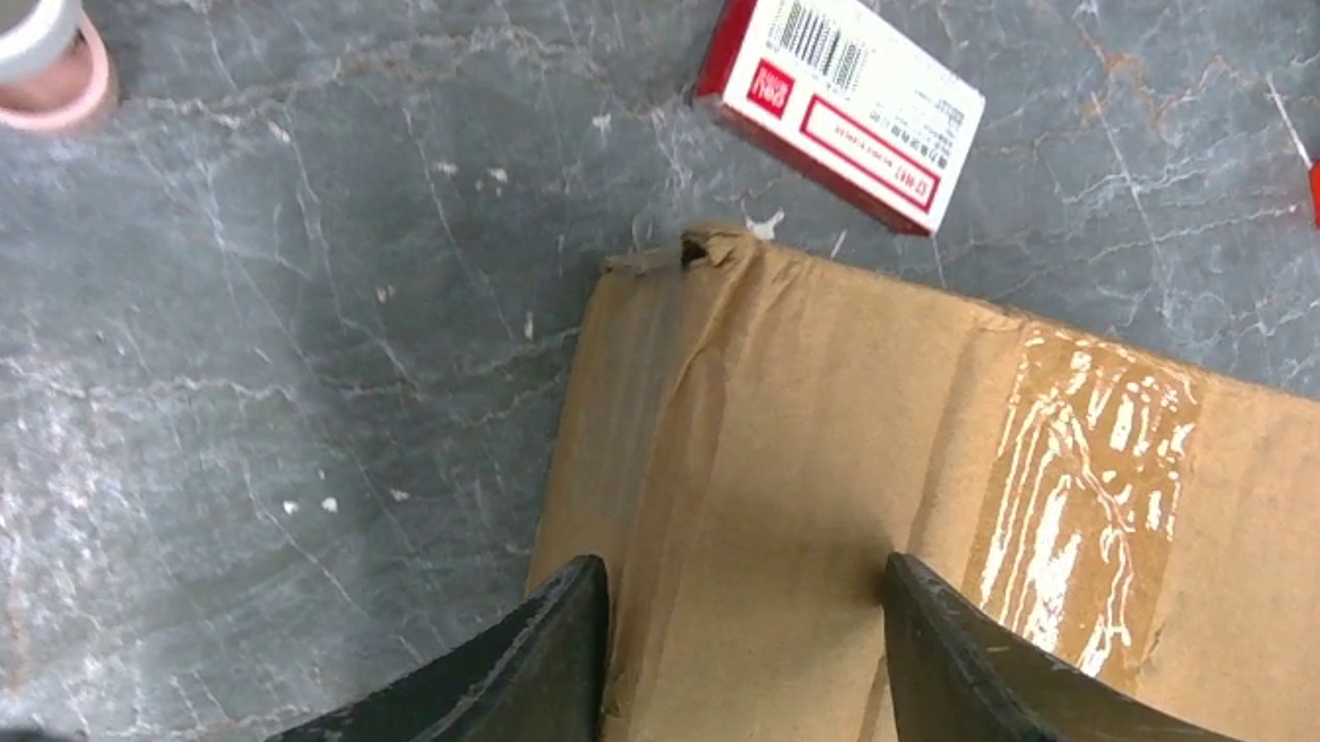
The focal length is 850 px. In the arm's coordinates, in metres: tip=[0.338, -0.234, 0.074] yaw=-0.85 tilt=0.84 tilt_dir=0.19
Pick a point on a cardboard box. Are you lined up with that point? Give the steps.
Cardboard box: at (825, 415)
Where the gripper would land, going straight down: (745, 577)
Gap right in the picture ≈ 0.004 m
Gap up in the picture ≈ 0.030 m
Picture right, in the arm's axes = (cos(yaw), sin(yaw)) = (cos(-0.85), sin(-0.85)) = (0.660, -0.751)
Picture up, in the arm's axes = (-sin(yaw), cos(yaw)) = (0.751, 0.660)
Move = gap right × picture right + gap up × picture up = 0.004 × (0.660, -0.751) + 0.030 × (0.751, 0.660) = (0.025, 0.017) m
Target = tip + move = (0.338, -0.234) + (0.025, 0.017) = (0.363, -0.217) m
Distance to move = √(0.025² + 0.017²) = 0.030 m
Lined up (within 0.02 m)? 0.030 ≥ 0.02, so no
